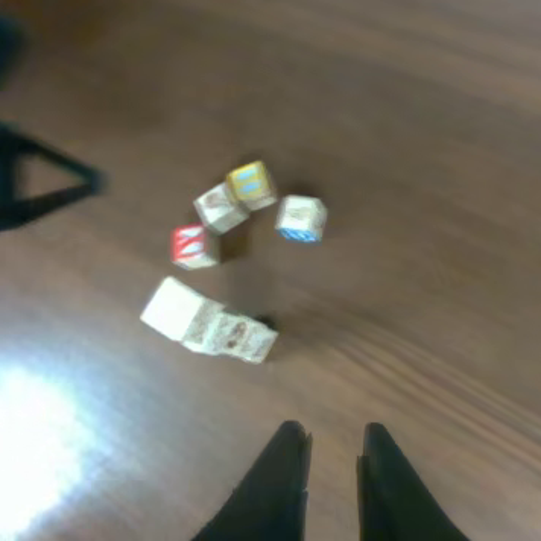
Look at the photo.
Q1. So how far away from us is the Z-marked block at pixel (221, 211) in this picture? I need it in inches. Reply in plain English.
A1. Looking through the camera, the Z-marked block at pixel (221, 211) is about 17.5 in away.

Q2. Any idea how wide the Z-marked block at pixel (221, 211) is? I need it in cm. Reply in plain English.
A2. The width of the Z-marked block at pixel (221, 211) is 3.6 cm.

